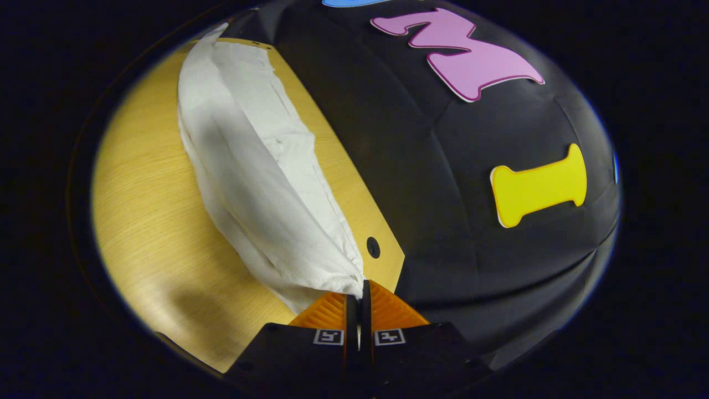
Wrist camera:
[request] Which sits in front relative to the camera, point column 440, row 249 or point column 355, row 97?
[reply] Point column 355, row 97
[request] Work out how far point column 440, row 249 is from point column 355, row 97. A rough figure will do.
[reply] 489 millimetres
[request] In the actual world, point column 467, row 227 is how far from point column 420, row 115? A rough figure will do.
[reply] 309 millimetres
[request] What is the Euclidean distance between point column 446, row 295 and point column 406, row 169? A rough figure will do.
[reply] 426 millimetres
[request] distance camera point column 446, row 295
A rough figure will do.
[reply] 414 millimetres
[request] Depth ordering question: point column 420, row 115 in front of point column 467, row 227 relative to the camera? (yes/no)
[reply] Yes
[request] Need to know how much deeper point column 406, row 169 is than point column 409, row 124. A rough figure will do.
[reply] 59 millimetres
